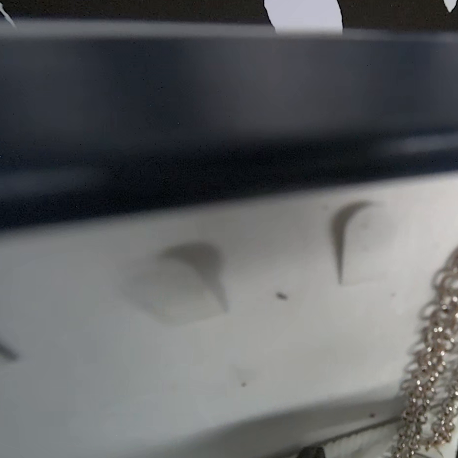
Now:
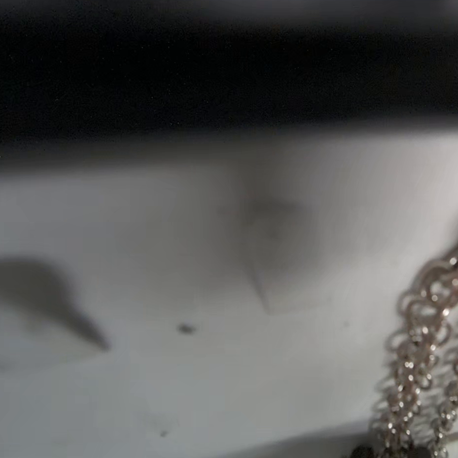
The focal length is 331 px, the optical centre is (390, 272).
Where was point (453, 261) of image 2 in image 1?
moved
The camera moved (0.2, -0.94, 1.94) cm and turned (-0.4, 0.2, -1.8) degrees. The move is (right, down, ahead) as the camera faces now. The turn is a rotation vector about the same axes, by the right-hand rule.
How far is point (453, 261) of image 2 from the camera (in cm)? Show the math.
Same point in image 1: it moved, so can't triangulate
Depth ≈ 5.4 cm
